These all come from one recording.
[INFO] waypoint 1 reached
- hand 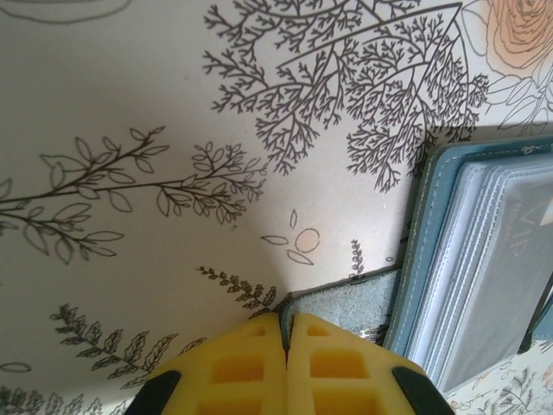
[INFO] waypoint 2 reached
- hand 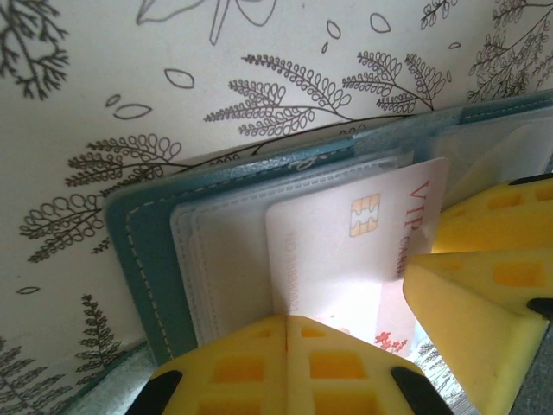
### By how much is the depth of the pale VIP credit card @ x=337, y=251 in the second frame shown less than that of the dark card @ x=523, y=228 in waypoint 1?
2.2 cm

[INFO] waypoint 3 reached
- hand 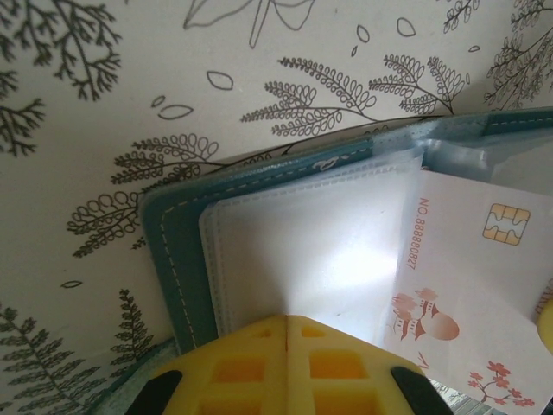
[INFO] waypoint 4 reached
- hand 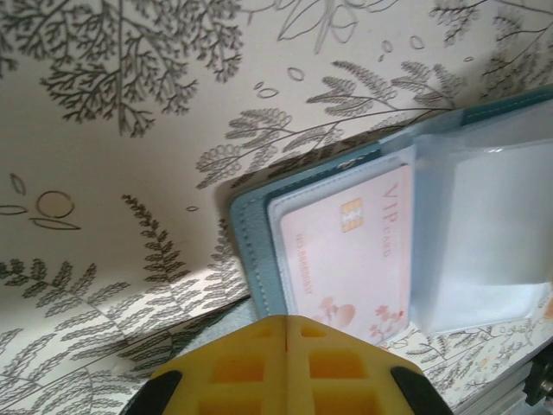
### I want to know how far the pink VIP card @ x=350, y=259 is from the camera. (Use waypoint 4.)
12.5 cm

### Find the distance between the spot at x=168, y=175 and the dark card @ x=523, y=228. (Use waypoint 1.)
11.4 cm

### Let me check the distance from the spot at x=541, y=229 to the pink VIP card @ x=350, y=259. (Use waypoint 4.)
7.4 cm

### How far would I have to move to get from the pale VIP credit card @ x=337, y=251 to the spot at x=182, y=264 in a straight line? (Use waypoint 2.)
4.0 cm

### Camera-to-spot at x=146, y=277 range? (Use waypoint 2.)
7.3 cm

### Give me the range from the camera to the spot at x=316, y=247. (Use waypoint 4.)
11.5 cm

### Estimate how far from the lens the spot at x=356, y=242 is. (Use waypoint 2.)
9.2 cm

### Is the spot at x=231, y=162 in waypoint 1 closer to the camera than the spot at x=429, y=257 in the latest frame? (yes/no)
Yes

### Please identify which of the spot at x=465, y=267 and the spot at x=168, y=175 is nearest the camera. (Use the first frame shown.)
The spot at x=168, y=175

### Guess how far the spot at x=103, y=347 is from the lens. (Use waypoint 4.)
10.1 cm

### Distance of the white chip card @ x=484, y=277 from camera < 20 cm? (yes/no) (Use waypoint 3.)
Yes

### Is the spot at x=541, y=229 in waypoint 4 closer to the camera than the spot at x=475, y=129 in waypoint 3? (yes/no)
No

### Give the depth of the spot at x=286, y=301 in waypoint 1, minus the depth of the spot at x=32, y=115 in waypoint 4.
2.1 cm

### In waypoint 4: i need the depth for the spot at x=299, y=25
9.2 cm

